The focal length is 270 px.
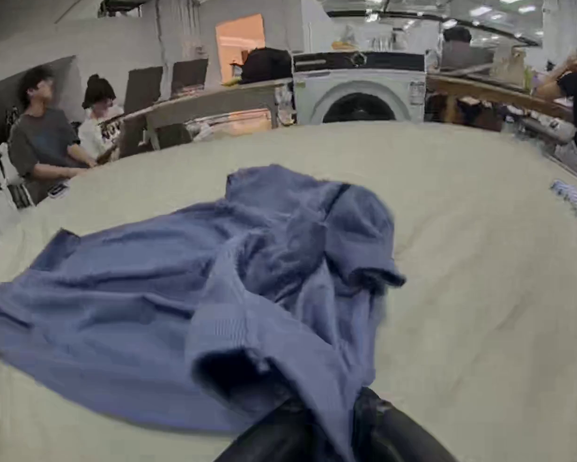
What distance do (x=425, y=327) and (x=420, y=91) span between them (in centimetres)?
118.2

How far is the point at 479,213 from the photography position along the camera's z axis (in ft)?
0.940

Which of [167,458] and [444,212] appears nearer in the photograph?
[167,458]

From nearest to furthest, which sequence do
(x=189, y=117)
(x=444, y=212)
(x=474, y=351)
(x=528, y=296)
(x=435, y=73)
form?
(x=474, y=351) < (x=528, y=296) < (x=444, y=212) < (x=435, y=73) < (x=189, y=117)

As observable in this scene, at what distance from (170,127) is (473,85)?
5.436ft

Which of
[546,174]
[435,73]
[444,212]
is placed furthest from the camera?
[435,73]

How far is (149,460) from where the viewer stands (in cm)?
11.4

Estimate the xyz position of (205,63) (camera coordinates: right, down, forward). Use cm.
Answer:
(-55.6, -106.9, 146.7)

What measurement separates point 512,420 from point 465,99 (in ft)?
4.449

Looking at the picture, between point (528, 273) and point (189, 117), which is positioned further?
point (189, 117)

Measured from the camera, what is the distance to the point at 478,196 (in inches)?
12.87

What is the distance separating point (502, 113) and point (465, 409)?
140.8 centimetres

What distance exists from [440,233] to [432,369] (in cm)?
16.9

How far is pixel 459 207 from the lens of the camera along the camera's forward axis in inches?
11.92

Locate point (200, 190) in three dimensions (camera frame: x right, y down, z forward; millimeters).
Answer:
(-156, -73, 458)

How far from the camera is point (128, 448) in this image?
0.395 feet

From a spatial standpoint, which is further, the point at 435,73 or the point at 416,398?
the point at 435,73

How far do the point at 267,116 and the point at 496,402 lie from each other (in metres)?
1.370

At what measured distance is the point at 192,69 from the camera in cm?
139.0

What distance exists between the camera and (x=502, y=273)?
0.194 meters

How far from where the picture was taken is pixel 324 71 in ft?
3.472

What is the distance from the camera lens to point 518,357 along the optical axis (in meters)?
0.124

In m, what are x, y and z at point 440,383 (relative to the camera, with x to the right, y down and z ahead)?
(0.095, 0.095, 0.129)
